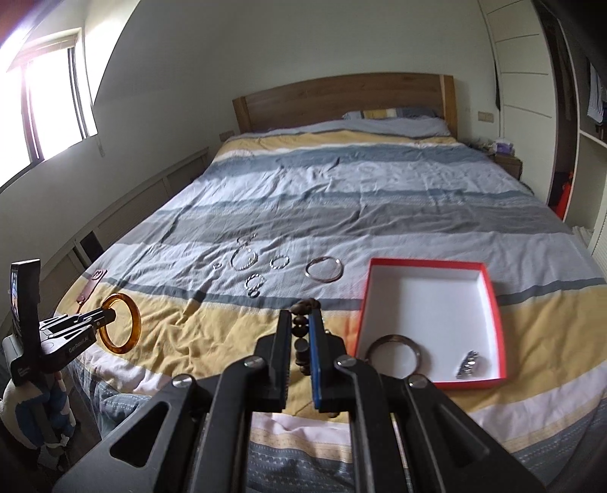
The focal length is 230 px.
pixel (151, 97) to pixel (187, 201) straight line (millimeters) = 1322
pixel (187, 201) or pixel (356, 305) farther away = pixel (187, 201)
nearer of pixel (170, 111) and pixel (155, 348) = pixel (155, 348)
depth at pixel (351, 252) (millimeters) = 468
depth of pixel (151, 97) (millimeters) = 1286
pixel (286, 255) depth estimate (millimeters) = 498
